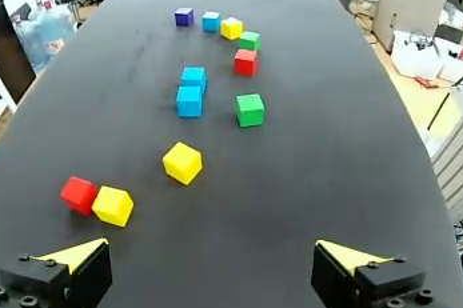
distance the green cube at column 248, row 106 to the blue cube at column 190, row 96: 8cm
the yellow cube at column 184, row 163 breadth: 4cm
real distance the yellow cube at column 184, row 163 to the red cube at column 80, row 192: 12cm
the blue cube at column 190, row 96 vs the yellow cube at column 184, row 163 nearer: the yellow cube
